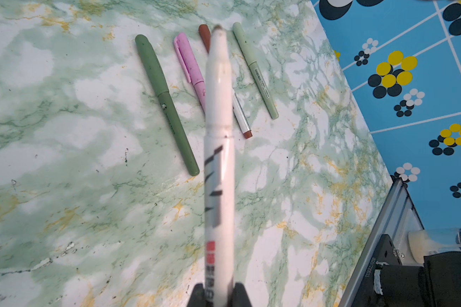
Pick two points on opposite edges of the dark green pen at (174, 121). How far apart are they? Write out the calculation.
True span: about 13.8 cm
Edges: (139, 34), (196, 174)
Span in pixels = sqrt((196 - 139)^2 + (174 - 34)^2) = 151 px
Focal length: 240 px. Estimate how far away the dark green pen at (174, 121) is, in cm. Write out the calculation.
Distance from the camera = focal length * true span / span in pixels = 240 * 13.8 / 151 = 21.9 cm
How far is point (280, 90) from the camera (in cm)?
37.1
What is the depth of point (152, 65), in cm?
23.0
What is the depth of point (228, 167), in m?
0.076
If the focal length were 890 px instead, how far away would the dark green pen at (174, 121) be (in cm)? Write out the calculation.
Distance from the camera = focal length * true span / span in pixels = 890 * 13.8 / 151 = 81.3 cm
